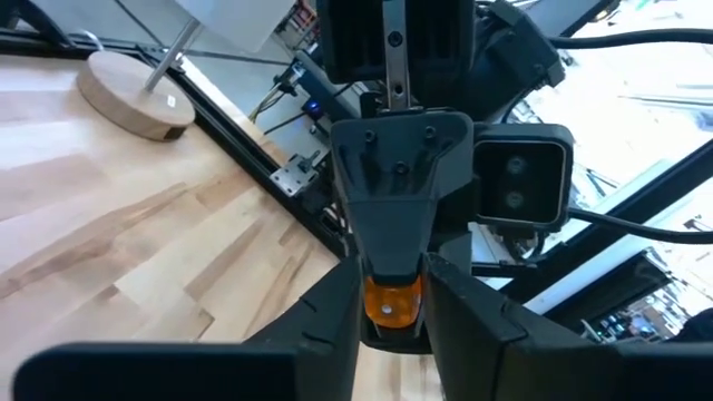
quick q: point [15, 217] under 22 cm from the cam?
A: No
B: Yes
A: No
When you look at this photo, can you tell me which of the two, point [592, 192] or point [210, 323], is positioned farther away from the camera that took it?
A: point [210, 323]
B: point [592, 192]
B: point [592, 192]
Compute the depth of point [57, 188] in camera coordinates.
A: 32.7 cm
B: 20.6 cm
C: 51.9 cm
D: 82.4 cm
A: 32.7 cm
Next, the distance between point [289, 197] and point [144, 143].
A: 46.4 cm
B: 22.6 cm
B: 22.6 cm
